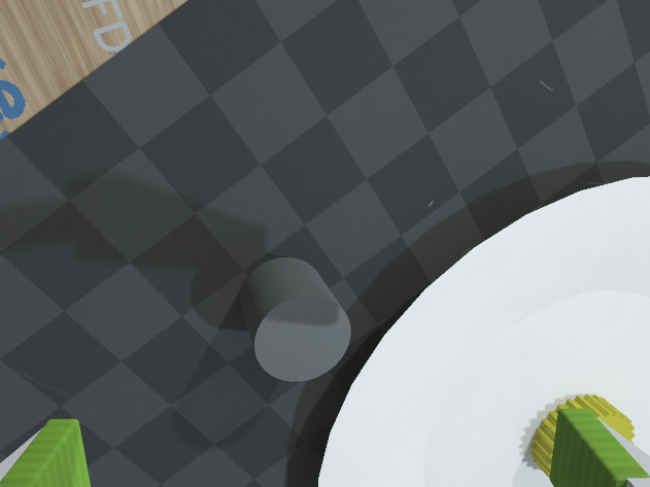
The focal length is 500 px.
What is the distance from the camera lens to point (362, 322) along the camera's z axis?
198 millimetres

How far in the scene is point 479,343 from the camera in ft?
0.696

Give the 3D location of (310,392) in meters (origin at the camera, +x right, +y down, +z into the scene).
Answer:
(-0.006, 0.060, 0.203)

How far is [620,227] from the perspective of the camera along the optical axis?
202 mm

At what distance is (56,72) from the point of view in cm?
13.8

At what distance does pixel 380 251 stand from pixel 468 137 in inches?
2.02

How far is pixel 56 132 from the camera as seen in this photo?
14.2 centimetres

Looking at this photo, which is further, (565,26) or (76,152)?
(565,26)

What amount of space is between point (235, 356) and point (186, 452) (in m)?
0.046

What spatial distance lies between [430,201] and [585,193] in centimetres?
5.5

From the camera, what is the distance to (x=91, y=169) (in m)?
0.149

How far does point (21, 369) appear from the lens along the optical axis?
16.4 cm

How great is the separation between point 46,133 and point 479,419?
0.680 feet

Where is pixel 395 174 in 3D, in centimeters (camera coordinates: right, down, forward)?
(2.5, -2.4, 18.0)

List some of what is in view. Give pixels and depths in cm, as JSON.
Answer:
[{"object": "cap", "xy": [294, 320], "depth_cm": 15.3}, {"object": "plate", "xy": [554, 337], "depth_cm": 22.7}]

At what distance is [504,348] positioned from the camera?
22.0 centimetres
